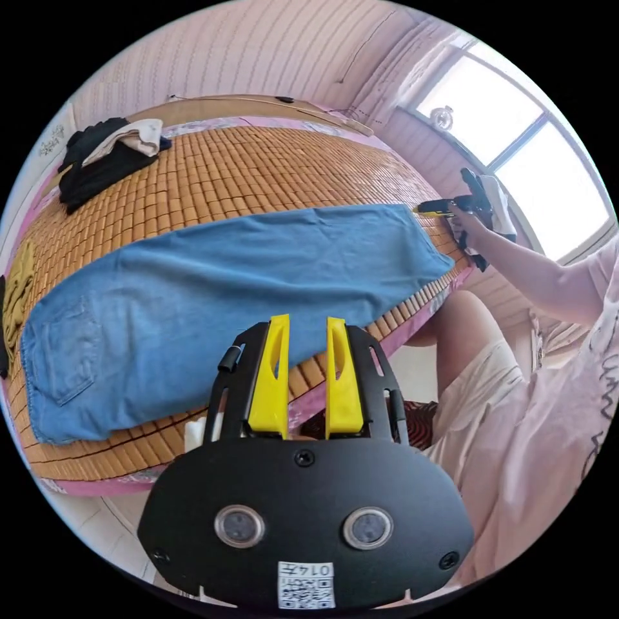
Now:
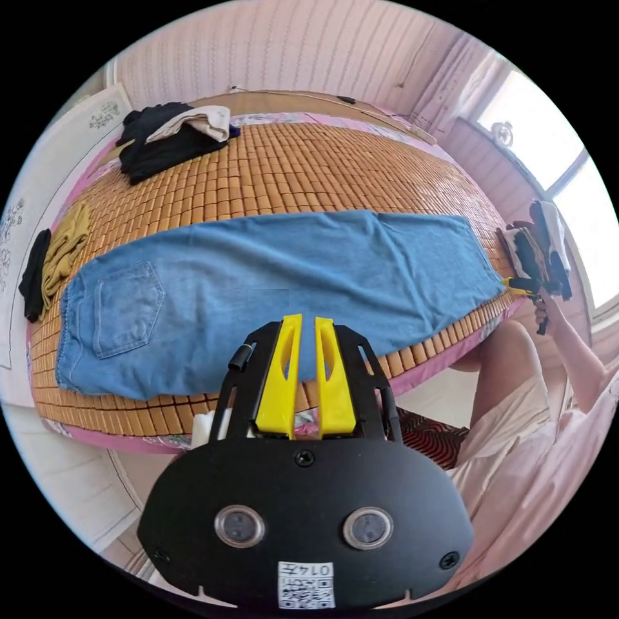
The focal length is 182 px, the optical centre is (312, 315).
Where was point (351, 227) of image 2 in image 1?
[279, 227]
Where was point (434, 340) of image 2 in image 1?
[379, 323]
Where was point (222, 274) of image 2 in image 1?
[149, 296]
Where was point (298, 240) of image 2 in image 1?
[222, 248]
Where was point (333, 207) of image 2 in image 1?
[261, 208]
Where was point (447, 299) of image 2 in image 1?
[388, 284]
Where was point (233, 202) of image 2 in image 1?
[160, 218]
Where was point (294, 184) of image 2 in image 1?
[221, 190]
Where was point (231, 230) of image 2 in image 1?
[156, 248]
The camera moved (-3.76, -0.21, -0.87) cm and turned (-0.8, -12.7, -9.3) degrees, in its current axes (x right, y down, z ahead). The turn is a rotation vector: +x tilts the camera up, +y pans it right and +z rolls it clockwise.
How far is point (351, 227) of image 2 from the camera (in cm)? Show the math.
Match in image 1: (279, 227)
Lens distortion: too large to triangulate
Depth by eye ~ 29.8 cm
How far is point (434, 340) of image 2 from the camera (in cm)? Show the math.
Match in image 1: (379, 323)
Lens distortion: too large to triangulate
Depth by eye ~ 27.3 cm
